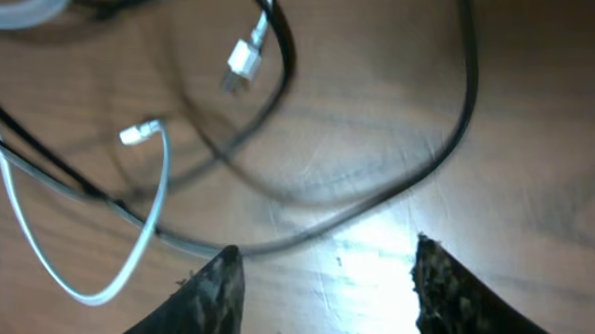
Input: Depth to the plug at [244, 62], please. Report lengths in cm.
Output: 19.4
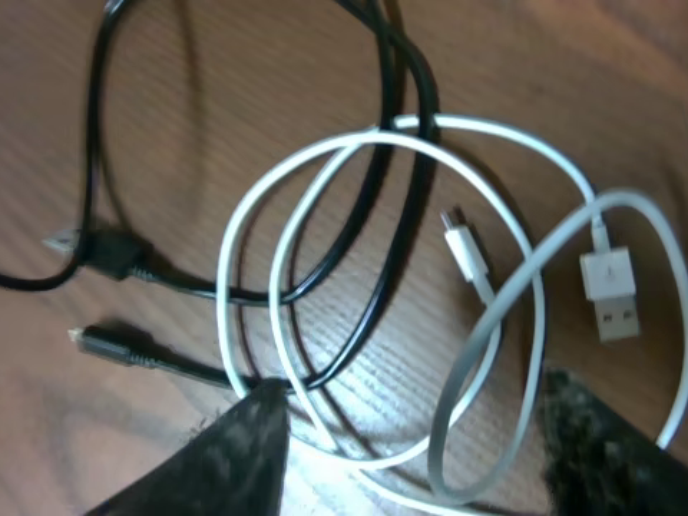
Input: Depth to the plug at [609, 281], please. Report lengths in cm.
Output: 14.0
